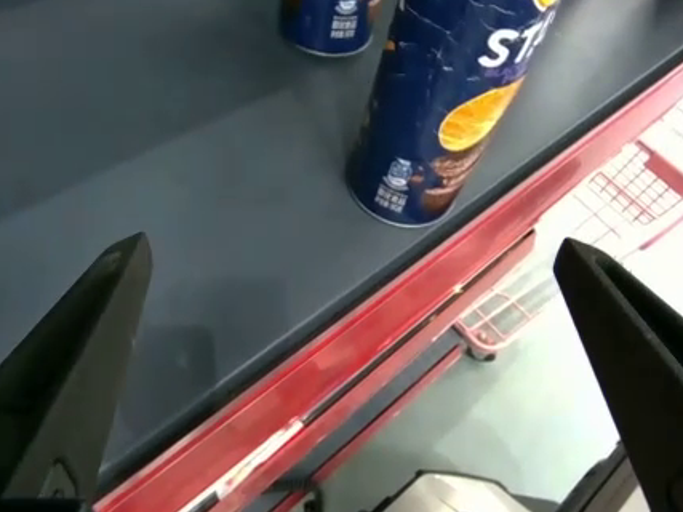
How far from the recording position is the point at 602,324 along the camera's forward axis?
4.39 inches

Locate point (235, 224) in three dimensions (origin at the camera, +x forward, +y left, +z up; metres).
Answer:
(0.281, 0.056, 0.016)

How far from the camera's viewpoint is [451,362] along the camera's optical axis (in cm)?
132.9

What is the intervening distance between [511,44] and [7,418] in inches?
8.00

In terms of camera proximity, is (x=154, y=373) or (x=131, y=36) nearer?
(x=154, y=373)

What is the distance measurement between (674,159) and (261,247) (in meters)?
0.68

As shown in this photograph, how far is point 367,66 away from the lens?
14.46 inches

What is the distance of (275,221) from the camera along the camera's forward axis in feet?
0.94

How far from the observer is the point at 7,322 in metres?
0.23

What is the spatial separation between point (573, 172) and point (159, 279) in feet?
0.96

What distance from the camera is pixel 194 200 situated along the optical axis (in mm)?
285

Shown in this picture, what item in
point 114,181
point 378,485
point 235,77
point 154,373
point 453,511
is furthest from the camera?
point 378,485

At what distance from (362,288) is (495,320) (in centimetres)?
119.6

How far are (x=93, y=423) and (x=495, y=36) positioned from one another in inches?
7.44

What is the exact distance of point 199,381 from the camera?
233 mm

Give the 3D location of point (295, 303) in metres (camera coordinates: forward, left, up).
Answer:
(0.263, 0.023, -0.024)

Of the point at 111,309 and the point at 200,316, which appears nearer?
the point at 111,309

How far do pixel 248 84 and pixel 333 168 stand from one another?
83 mm

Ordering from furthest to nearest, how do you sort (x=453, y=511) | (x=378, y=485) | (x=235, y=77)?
(x=378, y=485) → (x=453, y=511) → (x=235, y=77)

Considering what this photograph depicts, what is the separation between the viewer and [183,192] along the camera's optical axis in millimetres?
286

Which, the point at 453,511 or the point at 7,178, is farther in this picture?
the point at 453,511

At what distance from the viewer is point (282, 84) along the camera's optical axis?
1.128 ft

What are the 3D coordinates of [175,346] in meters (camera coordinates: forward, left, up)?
(0.240, 0.077, -0.042)
